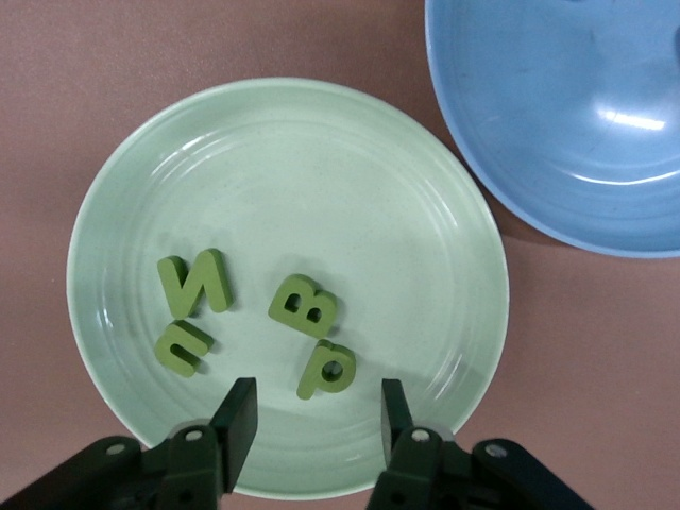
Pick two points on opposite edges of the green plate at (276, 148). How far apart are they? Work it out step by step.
True size ≈ 19.6 cm
Edge pixels: (105, 401), (467, 172)
Size in pixels = √((467 - 105)² + (401 - 172)²) = 428 px
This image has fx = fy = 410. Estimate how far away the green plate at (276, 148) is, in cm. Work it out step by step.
Distance = focal length × true size / size in pixels = 410 × 19.6 / 428 = 18.8 cm
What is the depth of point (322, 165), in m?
0.190
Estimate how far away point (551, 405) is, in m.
0.220
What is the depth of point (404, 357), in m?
0.211
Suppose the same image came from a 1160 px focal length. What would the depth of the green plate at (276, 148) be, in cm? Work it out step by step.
Distance = focal length × true size / size in pixels = 1160 × 19.6 / 428 = 53.1 cm
